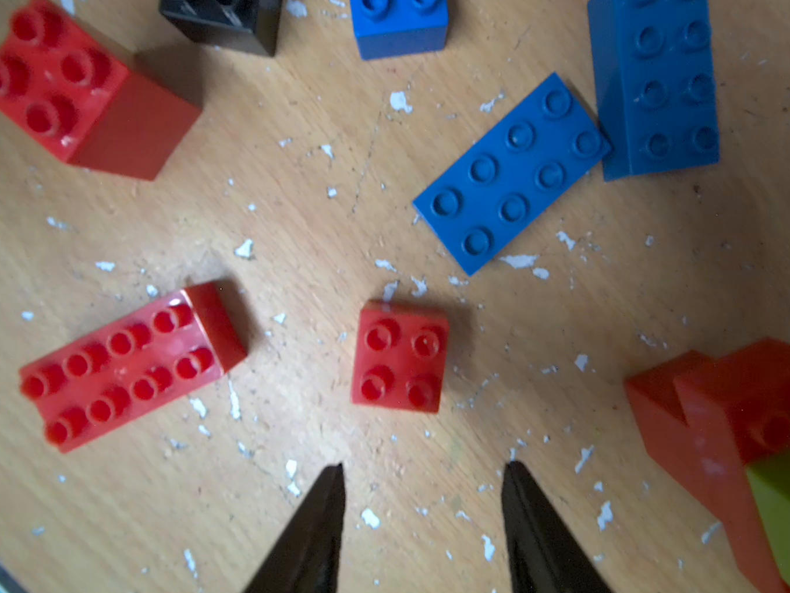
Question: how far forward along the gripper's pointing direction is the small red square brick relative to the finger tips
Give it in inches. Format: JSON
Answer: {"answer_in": 1.7}

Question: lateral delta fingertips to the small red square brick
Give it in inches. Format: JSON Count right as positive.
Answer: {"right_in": -0.2}

